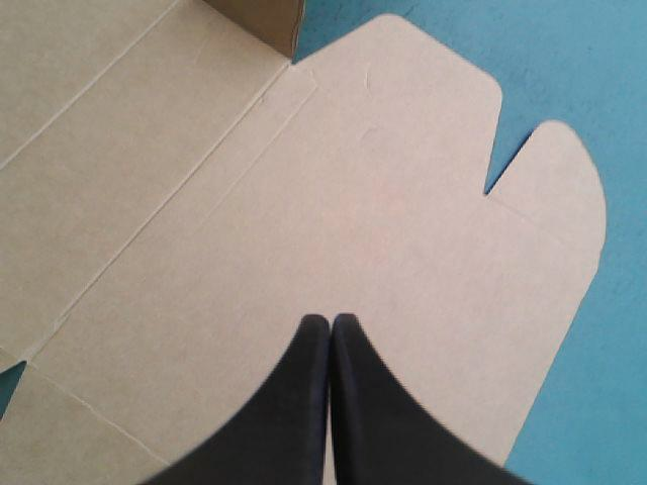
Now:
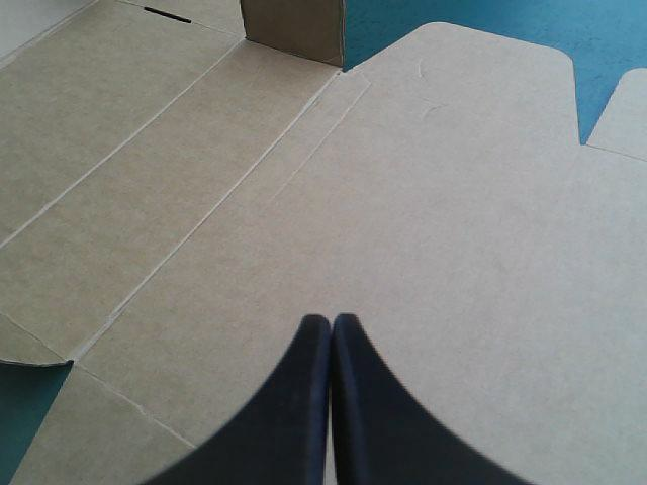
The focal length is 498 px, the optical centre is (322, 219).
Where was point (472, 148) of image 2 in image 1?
[396, 181]
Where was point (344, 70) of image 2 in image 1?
[293, 62]
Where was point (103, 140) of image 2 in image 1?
[33, 109]
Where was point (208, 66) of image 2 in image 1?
[150, 22]
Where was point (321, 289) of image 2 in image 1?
[248, 312]
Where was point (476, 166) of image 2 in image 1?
[395, 202]
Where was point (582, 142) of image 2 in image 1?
[485, 193]
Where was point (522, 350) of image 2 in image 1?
hidden
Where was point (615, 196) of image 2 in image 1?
[494, 250]
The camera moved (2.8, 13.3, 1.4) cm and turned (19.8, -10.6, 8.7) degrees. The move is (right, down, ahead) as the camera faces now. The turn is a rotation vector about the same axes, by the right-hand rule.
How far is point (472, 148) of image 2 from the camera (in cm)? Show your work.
Match in image 1: (396, 181)
Lens distortion: small
Without the rotation = (396, 181) rotated by (-19.8, 10.6, -8.7) degrees = (505, 339)
Shift in y = 339 - 148 = 191 px
Pixels from centre = 339 - 219 = 120 px
Depth = (focal length * move down - pixels from centre * move ahead) / shift = (498 * 13.3 - 120 * 1.4) / 191 = (6623.4 - 168) / 191 = 6455.4 / 191 = 33.8 cm
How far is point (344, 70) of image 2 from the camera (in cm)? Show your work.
Match in image 1: (293, 62)
Lens distortion: small
Without the rotation = (293, 62) rotated by (-19.8, 10.6, -8.7) degrees = (376, 238)
Shift in y = 238 - 70 = 168 px
Pixels from centre = 238 - 219 = 19 px
Depth = (focal length * move down - pixels from centre * move ahead) / shift = (498 * 13.3 - 19 * 1.4) / 168 = (6623.4 - 26.6) / 168 = 6596.8 / 168 = 39.3 cm
